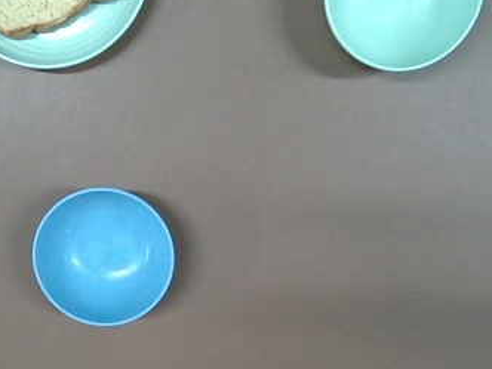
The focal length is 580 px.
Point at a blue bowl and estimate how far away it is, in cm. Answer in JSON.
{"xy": [102, 252], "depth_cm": 59.3}
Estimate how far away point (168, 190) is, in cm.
58.5
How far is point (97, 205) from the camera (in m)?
0.574
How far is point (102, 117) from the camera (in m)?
0.571
